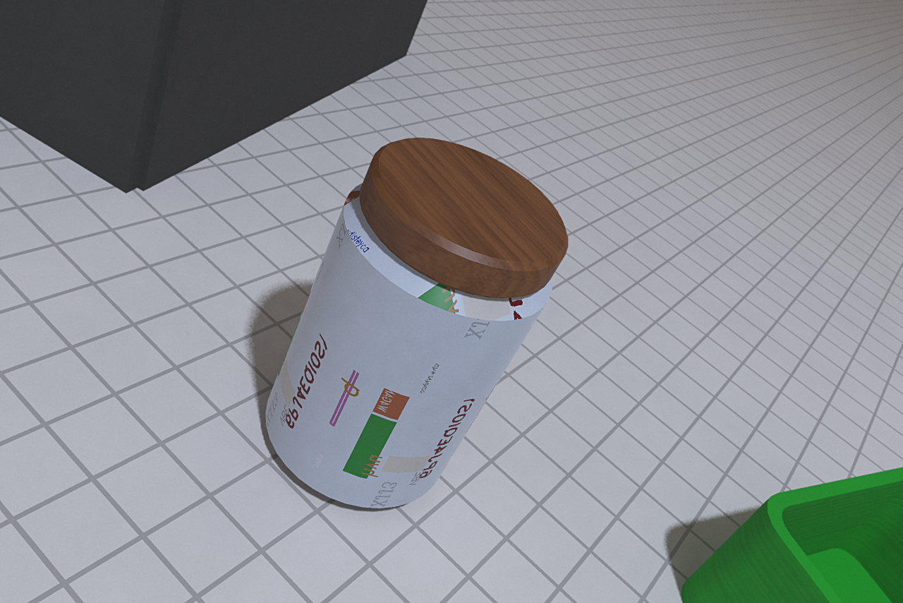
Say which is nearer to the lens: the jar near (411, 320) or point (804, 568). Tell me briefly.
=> The nearer one is the jar near (411, 320).
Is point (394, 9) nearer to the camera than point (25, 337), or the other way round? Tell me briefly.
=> Point (25, 337).
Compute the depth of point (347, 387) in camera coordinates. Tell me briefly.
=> Point (347, 387) sits about 0.274 metres away.
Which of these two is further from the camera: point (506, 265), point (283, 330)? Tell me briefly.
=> That would be point (283, 330).
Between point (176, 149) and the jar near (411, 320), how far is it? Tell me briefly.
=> It's about 0.221 metres.
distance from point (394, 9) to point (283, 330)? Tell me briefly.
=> That's roughly 0.318 metres.
